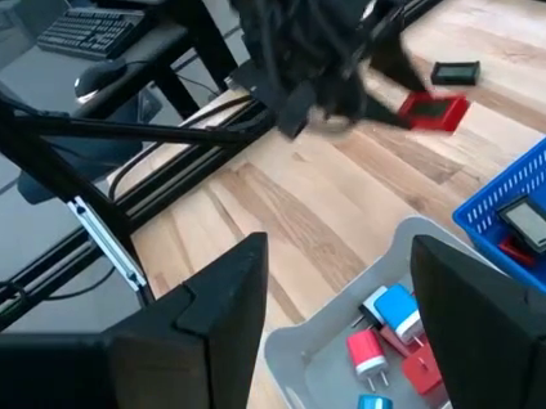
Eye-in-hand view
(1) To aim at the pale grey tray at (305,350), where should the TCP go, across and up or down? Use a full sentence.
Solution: Centering the claw on the pale grey tray means moving it 0.7 centimeters to the left and 24.4 centimeters down.
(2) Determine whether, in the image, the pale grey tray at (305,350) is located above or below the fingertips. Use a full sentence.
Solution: In the image, the pale grey tray at (305,350) is below the fingertips.
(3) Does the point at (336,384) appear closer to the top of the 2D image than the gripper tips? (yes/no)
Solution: No.
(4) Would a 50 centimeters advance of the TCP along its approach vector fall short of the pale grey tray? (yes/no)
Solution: no
